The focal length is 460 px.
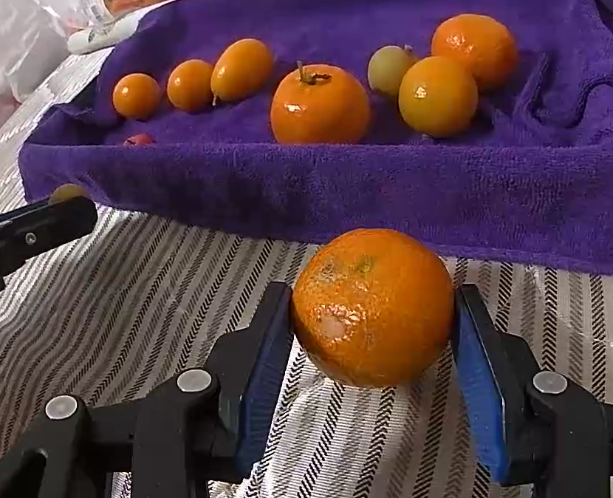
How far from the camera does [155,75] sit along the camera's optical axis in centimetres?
32.8

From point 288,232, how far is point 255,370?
10.3 cm

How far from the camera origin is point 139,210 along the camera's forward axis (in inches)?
9.08

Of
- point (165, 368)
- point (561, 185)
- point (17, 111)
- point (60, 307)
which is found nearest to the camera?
point (561, 185)

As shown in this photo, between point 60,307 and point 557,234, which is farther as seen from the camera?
point 60,307

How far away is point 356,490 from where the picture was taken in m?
0.12

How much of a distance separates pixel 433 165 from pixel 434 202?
0.047 ft

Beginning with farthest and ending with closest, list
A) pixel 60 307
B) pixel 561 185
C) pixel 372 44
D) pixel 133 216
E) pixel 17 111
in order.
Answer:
1. pixel 17 111
2. pixel 372 44
3. pixel 133 216
4. pixel 60 307
5. pixel 561 185

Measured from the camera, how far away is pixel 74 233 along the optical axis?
0.18m

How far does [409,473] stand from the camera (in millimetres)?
116

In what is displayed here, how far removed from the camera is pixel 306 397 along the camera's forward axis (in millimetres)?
142

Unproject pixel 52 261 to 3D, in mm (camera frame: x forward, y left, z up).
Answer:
(235, 148, -12)

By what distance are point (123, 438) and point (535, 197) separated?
0.13 metres

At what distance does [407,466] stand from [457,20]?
186 millimetres

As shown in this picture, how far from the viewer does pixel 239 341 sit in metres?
0.10

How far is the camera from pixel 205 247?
20.1 cm

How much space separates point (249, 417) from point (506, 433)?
0.04m

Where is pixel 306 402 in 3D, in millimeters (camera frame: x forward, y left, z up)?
(141, 1, -49)

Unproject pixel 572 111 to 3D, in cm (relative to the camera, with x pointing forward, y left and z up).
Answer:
(15.2, -10.5, 5.3)

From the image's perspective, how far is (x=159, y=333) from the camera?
0.588ft

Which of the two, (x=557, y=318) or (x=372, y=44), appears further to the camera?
(x=372, y=44)

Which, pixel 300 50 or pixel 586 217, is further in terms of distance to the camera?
pixel 300 50

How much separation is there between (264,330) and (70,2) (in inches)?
21.10
